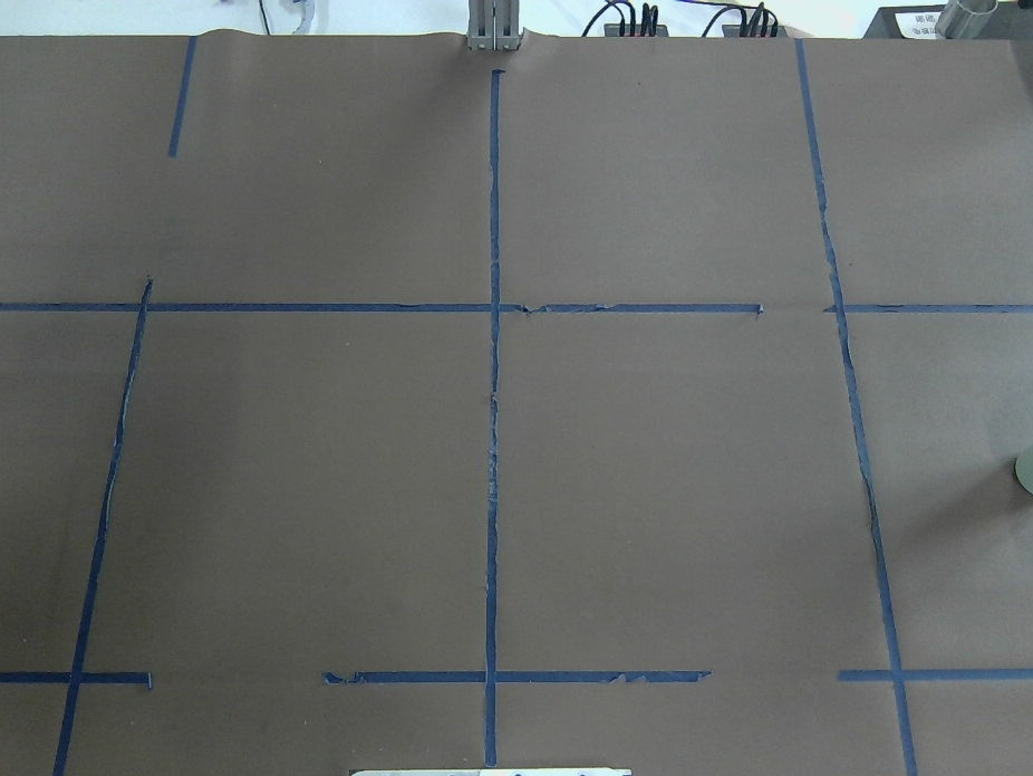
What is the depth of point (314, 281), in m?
0.905
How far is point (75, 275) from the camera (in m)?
0.903
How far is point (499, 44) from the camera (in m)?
1.013
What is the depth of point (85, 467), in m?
0.826
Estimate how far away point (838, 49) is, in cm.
103.2
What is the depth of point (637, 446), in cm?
83.9
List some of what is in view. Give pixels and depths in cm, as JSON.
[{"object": "steel tumbler cup", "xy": [955, 21], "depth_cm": 107.9}, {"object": "aluminium frame post", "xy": [493, 25], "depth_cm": 99.2}]
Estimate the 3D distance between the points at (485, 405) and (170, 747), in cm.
45.3
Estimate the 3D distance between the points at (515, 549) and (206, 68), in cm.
74.3
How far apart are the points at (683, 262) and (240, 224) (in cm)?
53.4
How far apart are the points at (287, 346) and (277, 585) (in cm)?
26.7
